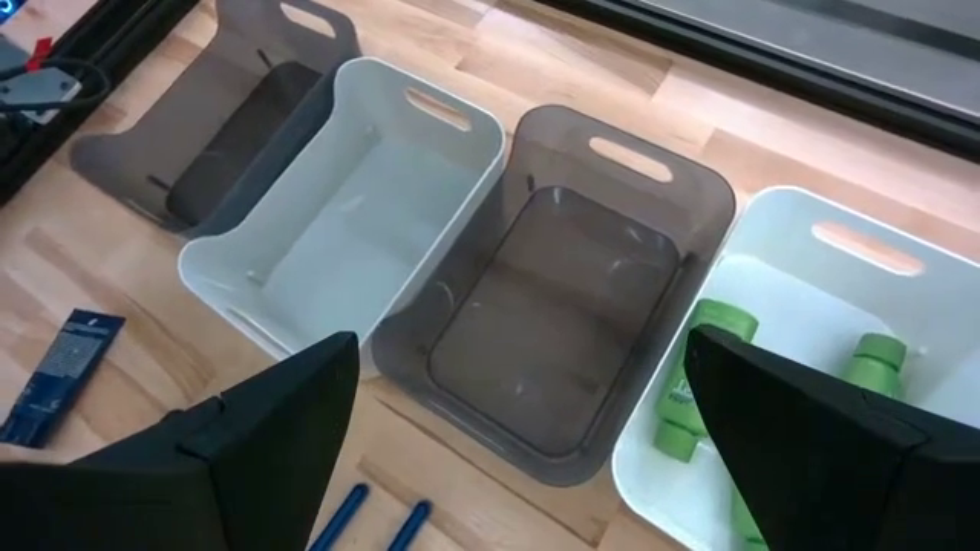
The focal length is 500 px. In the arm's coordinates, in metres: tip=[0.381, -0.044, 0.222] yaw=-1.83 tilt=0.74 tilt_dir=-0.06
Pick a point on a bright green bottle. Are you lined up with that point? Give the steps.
Bright green bottle: at (682, 429)
Going straight down, the gripper lands at: (569, 427)
Error right in the picture ≈ 0.065 m
Error up in the picture ≈ -0.002 m
Picture right, in the arm's axes = (cos(yaw), sin(yaw)) = (cos(-1.83), sin(-1.83)) = (-0.256, -0.967)
Picture up, in the arm's axes = (-sin(yaw), cos(yaw)) = (0.967, -0.256)
Move = error right × picture right + error up × picture up = 0.065 × (-0.256, -0.967) + (-0.002) × (0.967, -0.256) = (-0.019, -0.062) m
Target = tip + move = (0.381, -0.044) + (-0.019, -0.062) = (0.362, -0.106) m
Length of the move = √((-0.019)² + (-0.062)²) = 0.065 m
Lined up (within 0.02 m)? 0.065 ≥ 0.02, so no
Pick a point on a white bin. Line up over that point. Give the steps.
White bin: at (342, 239)
Going straight down, the gripper lands at: (569, 427)
Error right in the picture ≈ -0.165 m
Error up in the picture ≈ 0.140 m
Picture right, in the arm's axes = (cos(yaw), sin(yaw)) = (cos(-1.83), sin(-1.83)) = (-0.256, -0.967)
Picture up, in the arm's axes = (-sin(yaw), cos(yaw)) = (0.967, -0.256)
Move = error right × picture right + error up × picture up = -0.165 × (-0.256, -0.967) + 0.140 × (0.967, -0.256) = (0.178, 0.124) m
Target = tip + move = (0.381, -0.044) + (0.178, 0.124) = (0.559, 0.080) m
Length of the move = √(0.178² + 0.124²) = 0.217 m
Lined up to begin with (within 0.02 m)? 0.217 ≥ 0.02, so no
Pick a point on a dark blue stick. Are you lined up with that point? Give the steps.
Dark blue stick: at (356, 498)
Going straight down, the gripper lands at: (569, 427)
Error right in the picture ≈ -0.137 m
Error up in the picture ≈ -0.042 m
Picture right, in the arm's axes = (cos(yaw), sin(yaw)) = (cos(-1.83), sin(-1.83)) = (-0.256, -0.967)
Picture up, in the arm's axes = (-sin(yaw), cos(yaw)) = (0.967, -0.256)
Move = error right × picture right + error up × picture up = -0.137 × (-0.256, -0.967) + (-0.042) × (0.967, -0.256) = (-0.006, 0.143) m
Target = tip + move = (0.381, -0.044) + (-0.006, 0.143) = (0.375, 0.099) m
Length of the move = √((-0.006)² + 0.143²) = 0.143 m
Lined up (within 0.02 m)? 0.143 ≥ 0.02, so no
